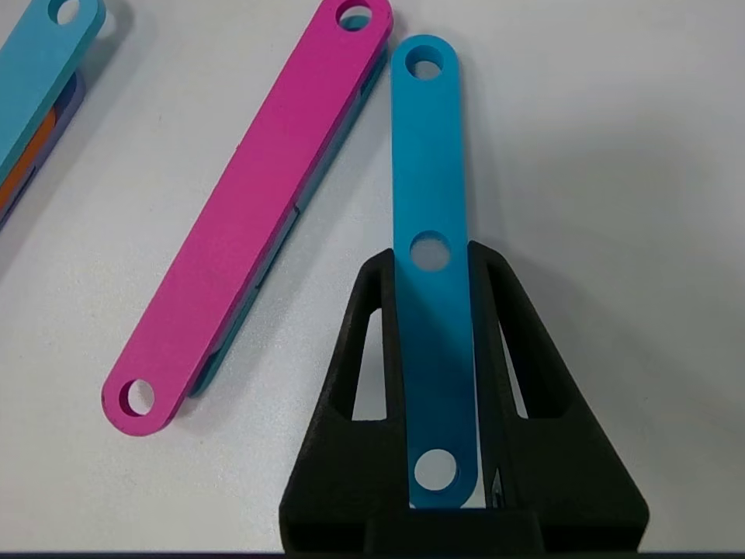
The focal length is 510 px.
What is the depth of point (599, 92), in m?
0.135
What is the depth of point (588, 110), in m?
0.135
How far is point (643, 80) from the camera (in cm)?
13.5
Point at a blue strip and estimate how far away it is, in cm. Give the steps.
Pixel: (427, 129)
Opposite edges: (395, 273), (467, 270)
Apparent span = √((467 - 395)² + (273 - 270)²) = 72 px
Physical span ≈ 1.8 cm
Distance from the camera = focal length × physical span / apparent span = 510 × 1.8 / 72 = 12.8 cm
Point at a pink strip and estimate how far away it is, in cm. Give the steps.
Pixel: (203, 288)
Opposite edges: (212, 192), (279, 230)
Apparent span = √((279 - 212)² + (230 - 192)²) = 77 px
Physical span ≈ 2.1 cm
Distance from the camera = focal length × physical span / apparent span = 510 × 2.1 / 77 = 13.9 cm
